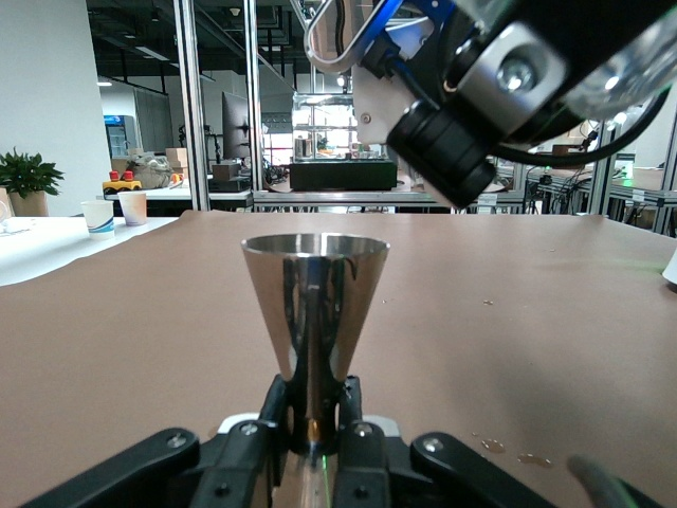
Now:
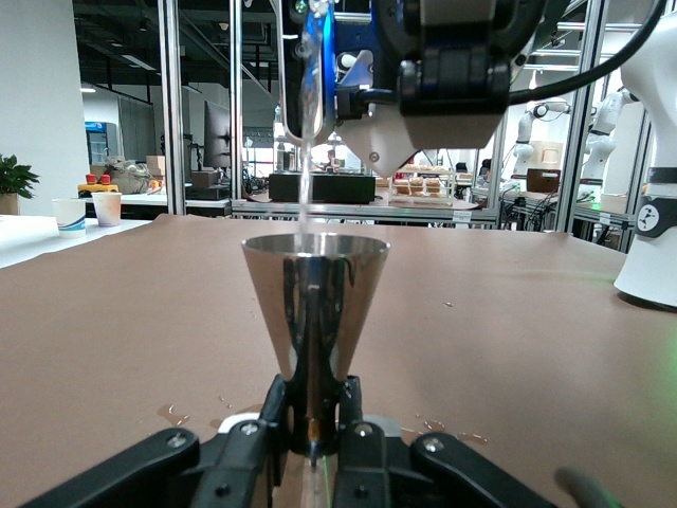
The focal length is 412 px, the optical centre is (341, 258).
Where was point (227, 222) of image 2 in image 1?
[250, 217]
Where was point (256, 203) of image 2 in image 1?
[277, 194]
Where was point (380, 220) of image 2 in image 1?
[401, 207]
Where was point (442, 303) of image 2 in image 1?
[480, 300]
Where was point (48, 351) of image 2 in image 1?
[93, 367]
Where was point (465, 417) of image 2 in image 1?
[521, 433]
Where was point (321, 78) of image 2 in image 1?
moved
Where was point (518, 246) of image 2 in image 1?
[550, 231]
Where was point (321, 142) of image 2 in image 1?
moved
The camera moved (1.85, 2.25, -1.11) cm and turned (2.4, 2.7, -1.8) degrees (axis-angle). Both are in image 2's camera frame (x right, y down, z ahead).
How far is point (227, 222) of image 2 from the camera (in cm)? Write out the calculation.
Same point in image 1: (250, 217)
Lens distortion: small
Corrected for the turn = (250, 217) rotated by (-2.4, -2.7, 1.8) degrees = (231, 231)
Parallax in y = 231 - 222 = 9 px, too small to triangulate
Depth by eye: about 118.2 cm
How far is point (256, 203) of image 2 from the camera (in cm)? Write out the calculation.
Same point in image 1: (277, 194)
Lens distortion: small
Corrected for the turn = (277, 194) rotated by (-2.4, -2.7, 1.8) degrees = (259, 209)
Parallax in y = 209 - 203 = 6 px, too small to triangulate
Depth by eye: about 176.0 cm
